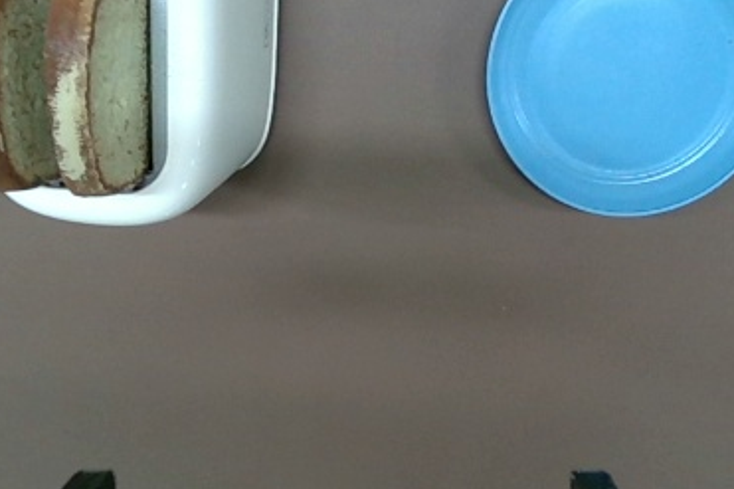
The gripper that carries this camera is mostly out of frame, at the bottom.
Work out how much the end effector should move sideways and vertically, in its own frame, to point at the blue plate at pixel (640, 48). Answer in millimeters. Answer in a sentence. The gripper should go 178mm to the right and 132mm up.
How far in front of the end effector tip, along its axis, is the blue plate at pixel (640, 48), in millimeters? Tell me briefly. Roughly 374mm ahead of the tips.
